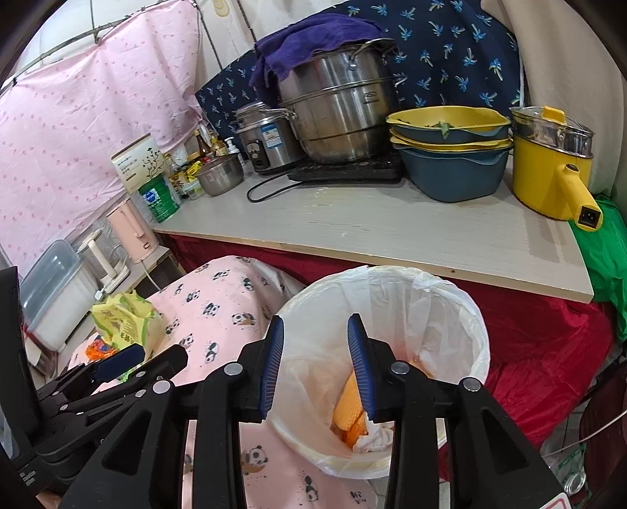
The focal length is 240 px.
Question: distance camera the spot at pixel (218, 403)
Answer: ~0.061 m.

Question: What's the depth of the spot at pixel (240, 295) in this frame?
Answer: ~0.388 m.

Question: From the camera, how far is the spot at pixel (128, 269)?
Answer: ~0.744 m.

